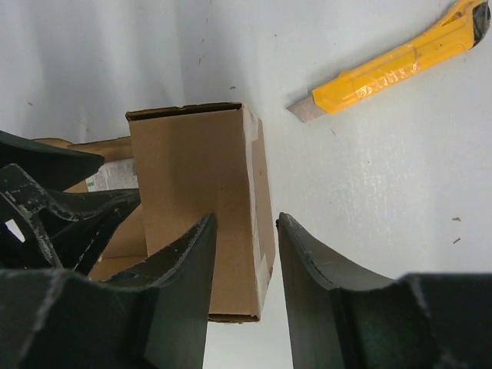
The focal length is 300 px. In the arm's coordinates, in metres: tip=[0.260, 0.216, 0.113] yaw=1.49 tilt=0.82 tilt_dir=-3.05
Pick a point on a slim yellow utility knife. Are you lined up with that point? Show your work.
Slim yellow utility knife: pixel (384, 64)
Spot straight below the gripper: (247, 220)
Error right in the image ≈ 0.083 m
Error up in the image ≈ 0.096 m
Image right, in the arm's axes = (cos(yaw), sin(yaw)) = (cos(1.49), sin(1.49)) = (0.081, 0.997)
Image up, in the arm's axes = (-sin(yaw), cos(yaw)) = (-0.997, 0.081)
Move = error right · image right + error up · image up = 0.083 · (0.081, 0.997) + 0.096 · (-0.997, 0.081) = (-0.089, 0.091) m
Target = tip + move = (0.260, 0.216) + (-0.089, 0.091) = (0.171, 0.307) m
Distance to move = √((-0.089)² + 0.091²) = 0.127 m
Lined up (within 0.02 m)? 0.127 ≥ 0.02, so no
